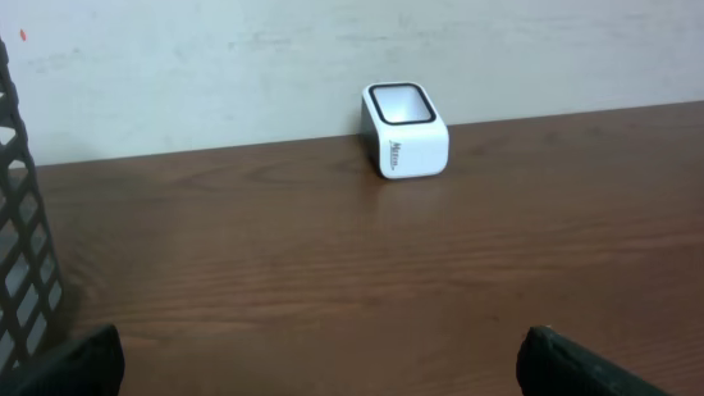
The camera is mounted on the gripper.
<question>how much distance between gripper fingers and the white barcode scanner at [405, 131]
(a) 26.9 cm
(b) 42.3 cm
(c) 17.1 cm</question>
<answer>b</answer>
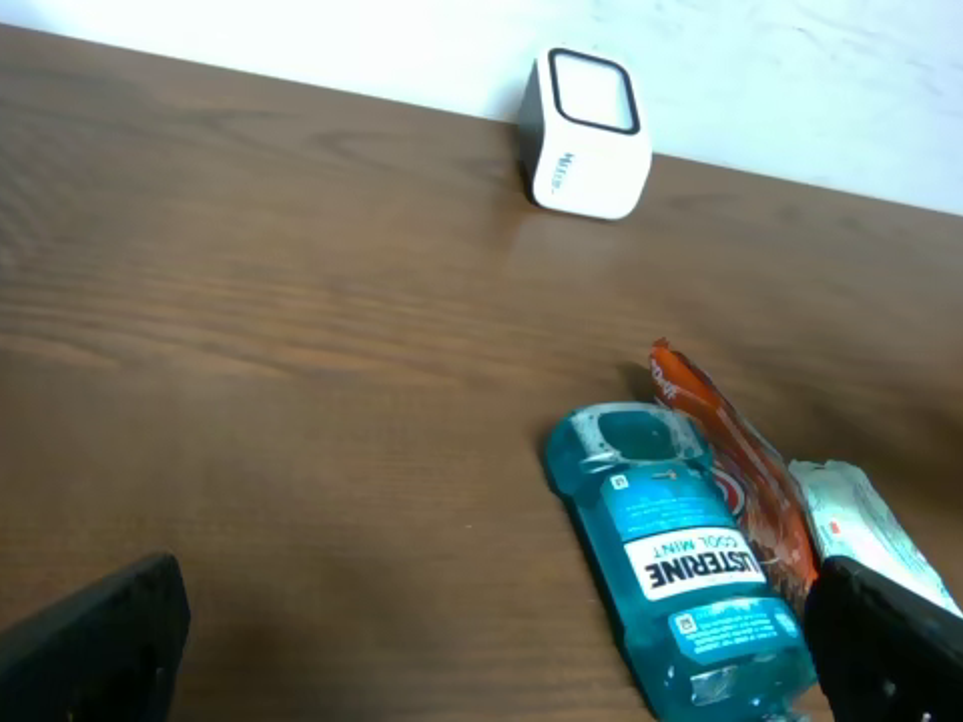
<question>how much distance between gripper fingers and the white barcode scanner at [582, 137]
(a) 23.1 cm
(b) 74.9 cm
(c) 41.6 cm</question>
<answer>c</answer>
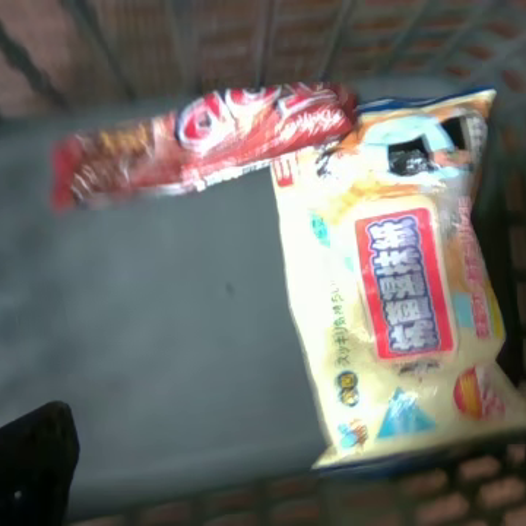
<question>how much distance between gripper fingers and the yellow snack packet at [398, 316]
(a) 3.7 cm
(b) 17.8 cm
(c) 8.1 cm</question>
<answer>b</answer>
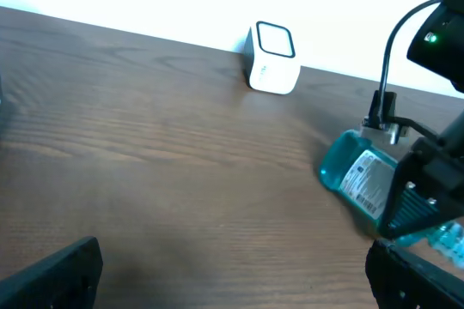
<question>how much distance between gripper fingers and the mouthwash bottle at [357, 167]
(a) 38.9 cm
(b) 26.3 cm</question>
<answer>b</answer>
